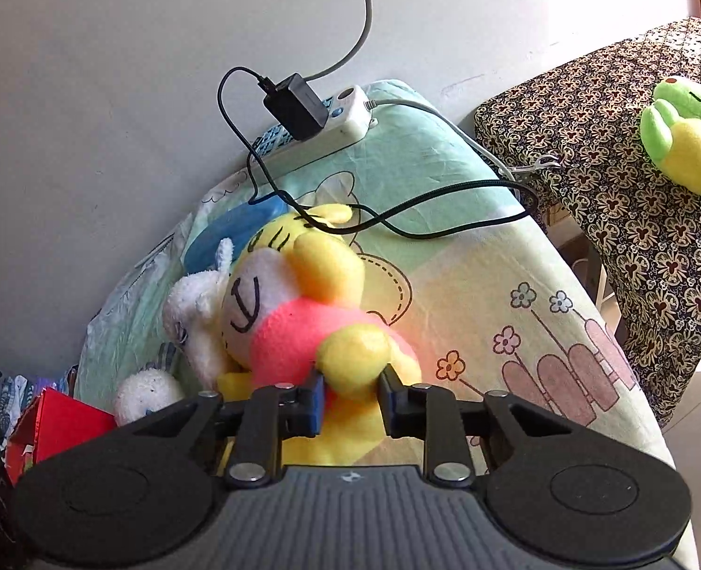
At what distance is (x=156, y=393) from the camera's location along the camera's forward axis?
26.4 cm

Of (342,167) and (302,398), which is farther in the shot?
(342,167)

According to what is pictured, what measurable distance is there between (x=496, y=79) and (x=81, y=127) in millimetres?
667

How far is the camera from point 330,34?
385 mm

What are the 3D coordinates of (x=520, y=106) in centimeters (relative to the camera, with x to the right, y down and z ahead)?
(26.9, -28.2, 45.2)

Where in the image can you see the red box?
(57, 416)

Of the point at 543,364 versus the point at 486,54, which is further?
the point at 486,54

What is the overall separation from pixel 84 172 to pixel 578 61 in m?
0.875

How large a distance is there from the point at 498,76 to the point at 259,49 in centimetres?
38.1

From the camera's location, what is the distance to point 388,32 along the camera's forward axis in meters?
0.396

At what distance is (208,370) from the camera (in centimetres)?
23.6

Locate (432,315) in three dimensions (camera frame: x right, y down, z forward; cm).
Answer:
(5.3, 2.0, 22.5)

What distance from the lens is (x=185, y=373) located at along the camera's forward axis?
0.332 meters

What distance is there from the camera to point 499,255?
0.219 metres

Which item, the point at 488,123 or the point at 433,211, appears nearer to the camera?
the point at 433,211

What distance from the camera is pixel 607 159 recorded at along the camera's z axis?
33.3 centimetres

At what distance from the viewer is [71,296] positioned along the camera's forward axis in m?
0.585

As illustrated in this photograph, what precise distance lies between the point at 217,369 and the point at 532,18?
2.156ft
